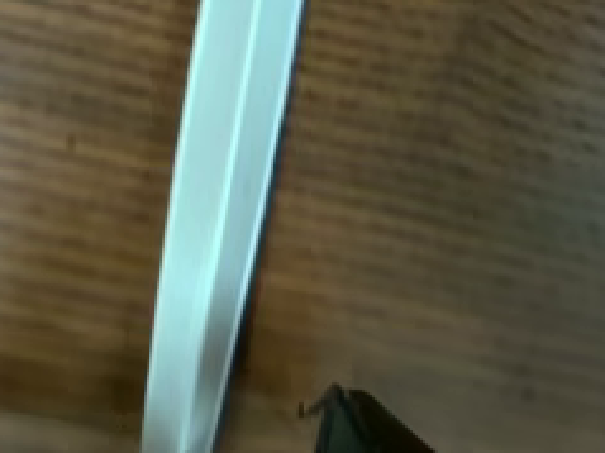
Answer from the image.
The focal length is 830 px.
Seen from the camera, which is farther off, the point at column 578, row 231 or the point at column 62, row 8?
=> The point at column 578, row 231 is further.
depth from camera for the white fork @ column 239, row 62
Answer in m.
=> Its depth is about 0.091 m.
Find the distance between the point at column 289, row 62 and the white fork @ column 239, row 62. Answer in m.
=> Just about 0.006 m.
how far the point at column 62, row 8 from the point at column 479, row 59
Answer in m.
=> roughly 0.048 m
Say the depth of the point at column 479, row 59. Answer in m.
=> Around 0.098 m.
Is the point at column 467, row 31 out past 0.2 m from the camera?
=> nope
